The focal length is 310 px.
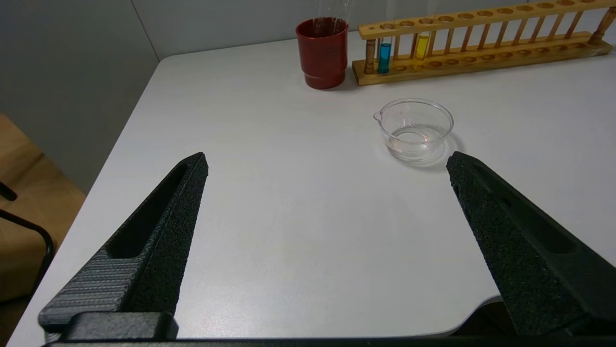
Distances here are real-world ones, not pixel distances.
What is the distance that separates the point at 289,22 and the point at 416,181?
0.466 m

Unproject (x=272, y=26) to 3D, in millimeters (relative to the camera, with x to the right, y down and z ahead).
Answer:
(-68, -306, 655)

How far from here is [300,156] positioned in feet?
1.341

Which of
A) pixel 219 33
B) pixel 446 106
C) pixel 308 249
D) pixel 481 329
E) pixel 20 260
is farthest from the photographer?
pixel 20 260

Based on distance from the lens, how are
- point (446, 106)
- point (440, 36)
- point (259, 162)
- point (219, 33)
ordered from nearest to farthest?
1. point (259, 162)
2. point (446, 106)
3. point (440, 36)
4. point (219, 33)

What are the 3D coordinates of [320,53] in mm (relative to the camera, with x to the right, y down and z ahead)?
(24, -178, 472)

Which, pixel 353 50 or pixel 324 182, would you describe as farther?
pixel 353 50

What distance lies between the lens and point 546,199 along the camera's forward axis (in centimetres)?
32.1

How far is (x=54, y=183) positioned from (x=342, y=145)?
5.693ft

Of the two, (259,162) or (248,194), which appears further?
(259,162)

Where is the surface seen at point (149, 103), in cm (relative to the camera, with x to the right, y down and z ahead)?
(-27.3, -11.9, 54.2)

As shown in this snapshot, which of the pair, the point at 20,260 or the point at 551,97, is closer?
the point at 551,97

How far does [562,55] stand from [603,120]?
0.507 ft

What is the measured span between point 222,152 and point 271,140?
0.230ft

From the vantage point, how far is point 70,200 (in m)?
1.456

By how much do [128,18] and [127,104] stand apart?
0.228m

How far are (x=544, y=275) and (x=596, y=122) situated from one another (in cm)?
46.0

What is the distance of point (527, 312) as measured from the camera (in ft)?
0.254

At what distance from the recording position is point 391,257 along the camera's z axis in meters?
0.297

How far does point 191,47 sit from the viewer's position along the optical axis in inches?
26.86

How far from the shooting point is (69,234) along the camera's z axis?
35.6 centimetres

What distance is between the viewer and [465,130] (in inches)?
16.05

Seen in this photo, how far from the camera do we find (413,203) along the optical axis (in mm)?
337
